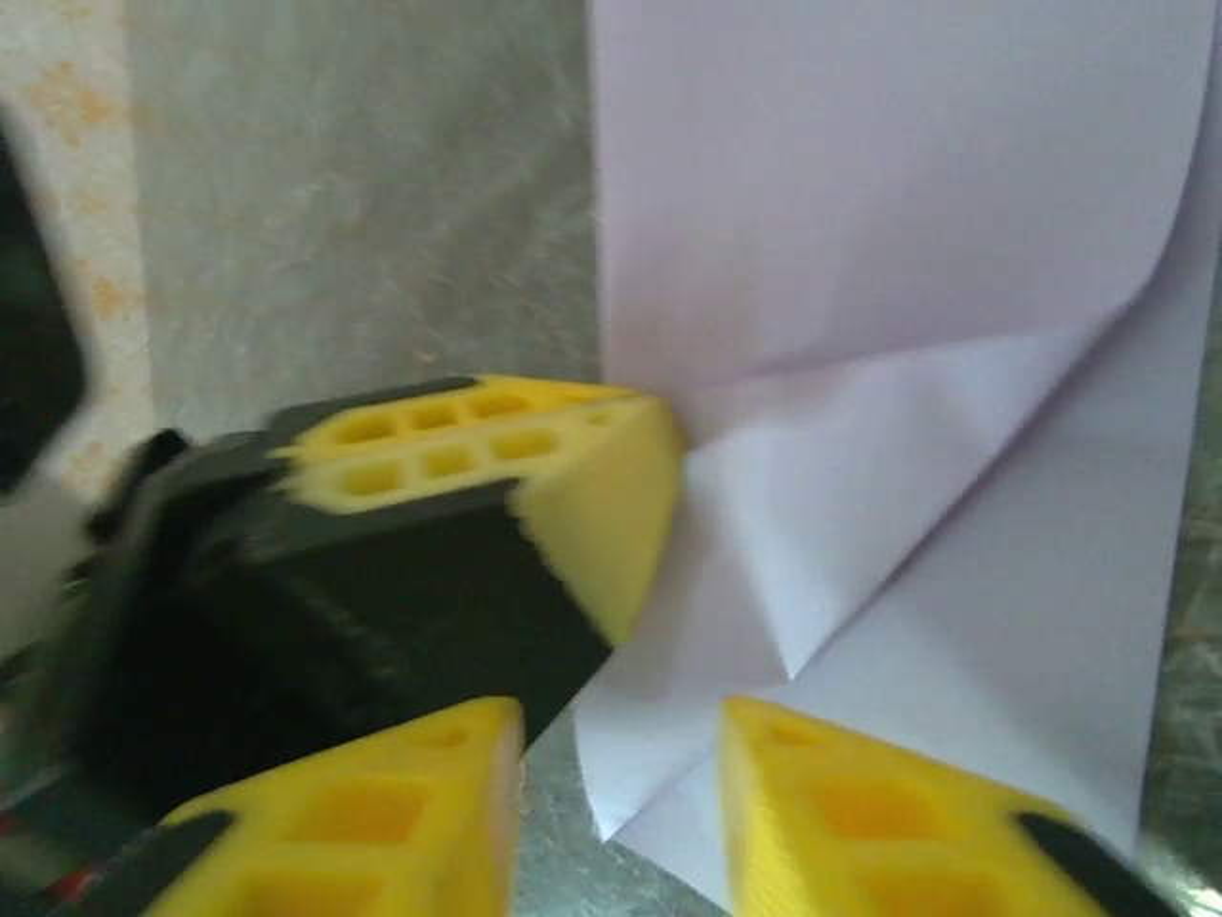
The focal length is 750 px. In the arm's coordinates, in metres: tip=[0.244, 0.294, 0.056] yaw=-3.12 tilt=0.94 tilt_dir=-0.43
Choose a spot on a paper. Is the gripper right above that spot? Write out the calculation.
Paper: at (879, 230)
Going straight down, the gripper lands at: (817, 658)
Error right in the image ≈ 0.008 m
Error up in the image ≈ 0.065 m
Image right, in the arm's axes = (cos(yaw), sin(yaw)) = (cos(-3.12), sin(-3.12)) = (-1.000, -0.022)
Image up, in the arm's axes = (-sin(yaw), cos(yaw)) = (0.022, -1.000)
Move = error right * image right + error up * image up = 0.008 * (-1.000, -0.022) + 0.065 * (0.022, -1.000) = (-0.007, -0.065) m
Target = tip + move = (0.244, 0.294) + (-0.007, -0.065) = (0.237, 0.229) m
Distance to move = sqrt((-0.007)^2 + (-0.065)^2) = 0.065 m
Lined up (within 0.02 m)? 0.065 >= 0.02, so no
